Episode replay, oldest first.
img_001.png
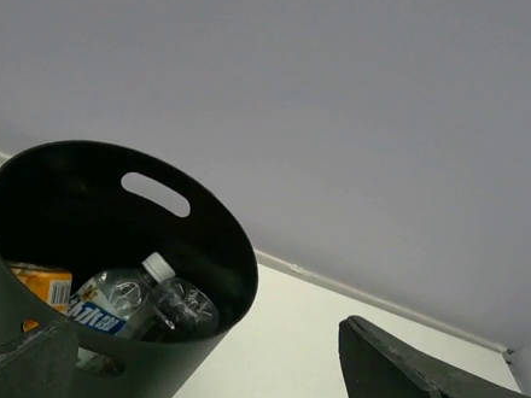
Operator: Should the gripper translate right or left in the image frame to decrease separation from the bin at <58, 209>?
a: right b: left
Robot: b
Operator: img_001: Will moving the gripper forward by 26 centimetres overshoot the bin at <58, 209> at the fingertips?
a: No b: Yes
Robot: b
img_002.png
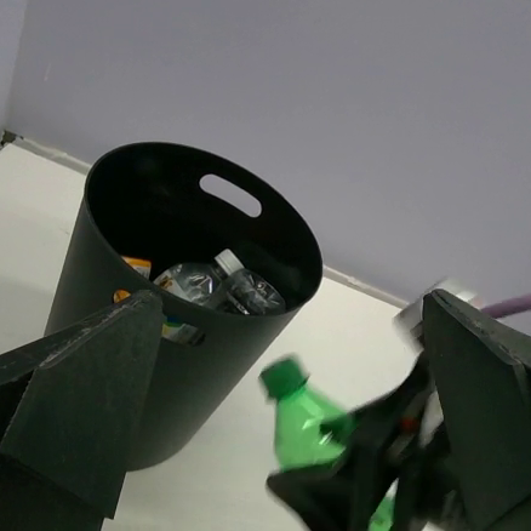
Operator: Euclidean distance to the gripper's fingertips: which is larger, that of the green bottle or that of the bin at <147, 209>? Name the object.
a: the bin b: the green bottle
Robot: a
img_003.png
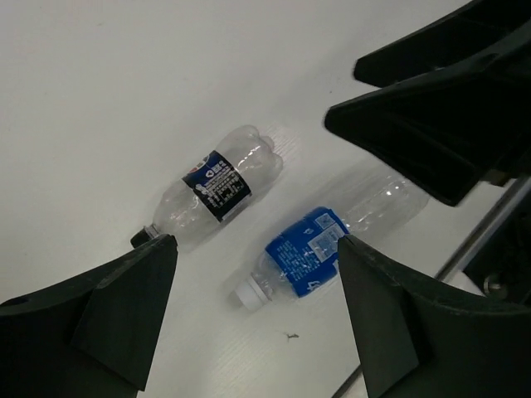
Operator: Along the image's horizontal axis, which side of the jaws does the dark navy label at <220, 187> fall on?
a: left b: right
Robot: a
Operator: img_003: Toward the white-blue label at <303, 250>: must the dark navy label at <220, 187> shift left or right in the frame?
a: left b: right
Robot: b
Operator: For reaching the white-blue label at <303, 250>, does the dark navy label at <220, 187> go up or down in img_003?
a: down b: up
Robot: a
